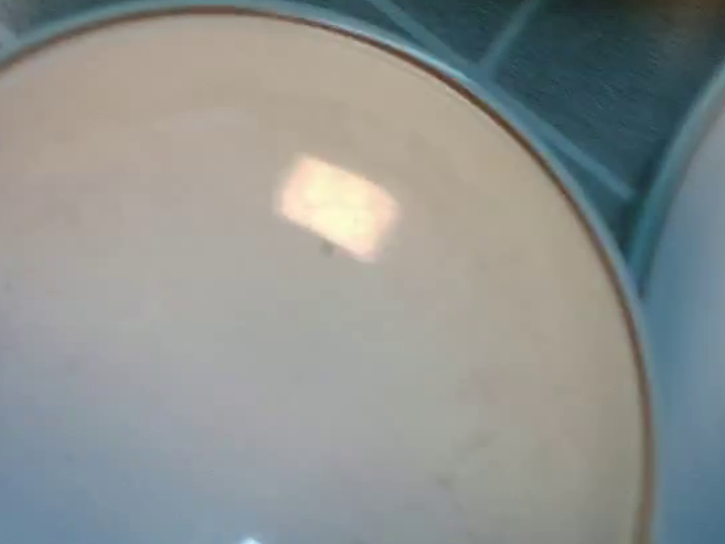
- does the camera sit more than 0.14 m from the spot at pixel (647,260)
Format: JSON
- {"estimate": true}
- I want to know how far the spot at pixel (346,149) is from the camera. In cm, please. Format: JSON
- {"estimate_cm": 21}
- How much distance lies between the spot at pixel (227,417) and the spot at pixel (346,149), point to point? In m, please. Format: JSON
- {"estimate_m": 0.05}
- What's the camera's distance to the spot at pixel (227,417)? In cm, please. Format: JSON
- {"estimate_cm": 22}
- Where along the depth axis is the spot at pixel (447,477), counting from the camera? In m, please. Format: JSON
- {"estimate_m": 0.22}
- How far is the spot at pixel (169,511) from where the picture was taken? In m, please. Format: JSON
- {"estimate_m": 0.22}
